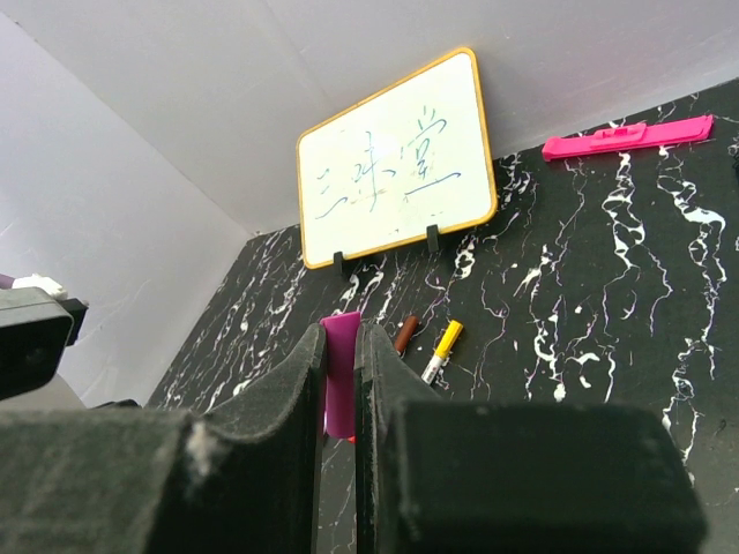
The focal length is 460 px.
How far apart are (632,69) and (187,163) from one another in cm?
74.2

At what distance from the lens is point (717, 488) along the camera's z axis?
0.825 feet

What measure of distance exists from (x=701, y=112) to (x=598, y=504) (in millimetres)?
534

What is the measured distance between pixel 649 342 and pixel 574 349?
0.052 meters

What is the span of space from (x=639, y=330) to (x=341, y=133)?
1.492ft

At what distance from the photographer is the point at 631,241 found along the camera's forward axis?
0.388 metres

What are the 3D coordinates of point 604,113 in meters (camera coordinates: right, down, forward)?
(0.267, -0.191, 0.513)

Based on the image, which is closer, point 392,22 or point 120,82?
point 392,22

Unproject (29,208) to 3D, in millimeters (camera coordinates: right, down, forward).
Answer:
(-534, -114, 704)

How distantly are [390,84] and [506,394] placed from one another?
417 millimetres

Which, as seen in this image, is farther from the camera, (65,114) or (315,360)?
(65,114)

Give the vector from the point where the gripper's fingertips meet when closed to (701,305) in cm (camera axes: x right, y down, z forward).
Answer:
(24.3, 0.0, 16.9)

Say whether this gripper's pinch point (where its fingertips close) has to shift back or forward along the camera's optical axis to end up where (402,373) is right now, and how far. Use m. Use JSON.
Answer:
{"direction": "back", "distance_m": 0.051}

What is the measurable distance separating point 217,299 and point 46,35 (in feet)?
1.676

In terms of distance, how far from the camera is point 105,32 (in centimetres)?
68.7

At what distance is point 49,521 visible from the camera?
29mm

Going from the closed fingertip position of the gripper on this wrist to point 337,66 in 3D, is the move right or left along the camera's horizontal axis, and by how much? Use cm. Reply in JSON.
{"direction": "left", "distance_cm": 3.5}

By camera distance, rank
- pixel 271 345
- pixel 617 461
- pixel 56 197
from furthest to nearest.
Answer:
pixel 56 197 > pixel 271 345 > pixel 617 461

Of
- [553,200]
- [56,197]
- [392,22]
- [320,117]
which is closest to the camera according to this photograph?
[553,200]

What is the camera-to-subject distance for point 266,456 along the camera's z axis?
4.6cm

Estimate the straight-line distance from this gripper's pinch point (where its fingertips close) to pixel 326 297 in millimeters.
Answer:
484

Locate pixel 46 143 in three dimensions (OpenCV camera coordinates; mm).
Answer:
(-528, -225, 733)

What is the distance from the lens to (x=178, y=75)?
0.707m

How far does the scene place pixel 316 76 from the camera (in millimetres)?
626

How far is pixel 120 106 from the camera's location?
2.649 ft

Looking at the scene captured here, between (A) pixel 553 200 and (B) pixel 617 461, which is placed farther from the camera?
(A) pixel 553 200

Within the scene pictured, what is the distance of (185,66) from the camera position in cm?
68.8
